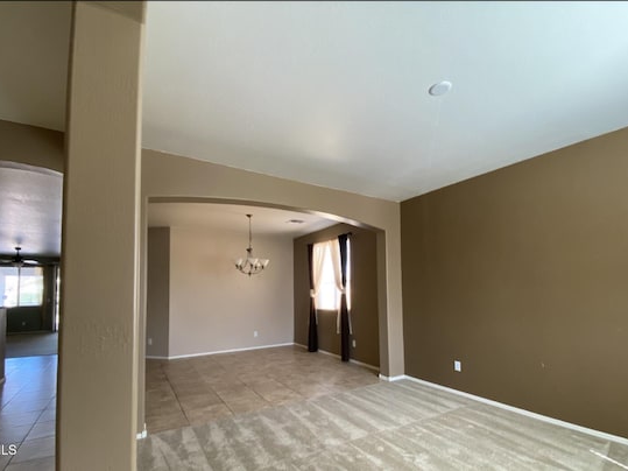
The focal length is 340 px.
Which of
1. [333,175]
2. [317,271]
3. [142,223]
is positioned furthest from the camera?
[317,271]

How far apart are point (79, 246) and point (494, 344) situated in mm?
4009

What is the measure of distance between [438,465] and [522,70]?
2781 mm

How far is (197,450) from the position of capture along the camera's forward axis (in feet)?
9.28

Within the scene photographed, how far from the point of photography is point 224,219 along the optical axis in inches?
249

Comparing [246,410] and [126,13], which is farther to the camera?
[246,410]

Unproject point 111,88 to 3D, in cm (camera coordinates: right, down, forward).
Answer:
(-82, -59, 136)

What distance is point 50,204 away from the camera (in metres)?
5.11

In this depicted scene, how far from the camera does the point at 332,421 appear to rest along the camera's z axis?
3391 millimetres

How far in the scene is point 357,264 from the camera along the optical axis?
242 inches

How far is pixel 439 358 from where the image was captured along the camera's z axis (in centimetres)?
442

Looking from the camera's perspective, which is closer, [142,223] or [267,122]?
[267,122]

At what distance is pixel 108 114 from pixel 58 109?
4.97ft

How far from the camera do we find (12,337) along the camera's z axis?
10337 millimetres

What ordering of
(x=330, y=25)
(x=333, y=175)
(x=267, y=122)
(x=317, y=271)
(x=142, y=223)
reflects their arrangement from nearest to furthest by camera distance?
(x=330, y=25) → (x=267, y=122) → (x=142, y=223) → (x=333, y=175) → (x=317, y=271)

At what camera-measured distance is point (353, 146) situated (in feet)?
10.5

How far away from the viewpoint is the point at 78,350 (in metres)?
1.26

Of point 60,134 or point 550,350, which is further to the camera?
point 550,350

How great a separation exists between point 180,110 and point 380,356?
4216 millimetres

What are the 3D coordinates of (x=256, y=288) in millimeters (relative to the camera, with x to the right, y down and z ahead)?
(-1315, 1218, 7800)

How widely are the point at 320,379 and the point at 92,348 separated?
164 inches

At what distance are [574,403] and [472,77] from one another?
3.02m

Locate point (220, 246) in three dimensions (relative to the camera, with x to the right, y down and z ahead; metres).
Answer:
(-2.05, 0.24, 7.44)
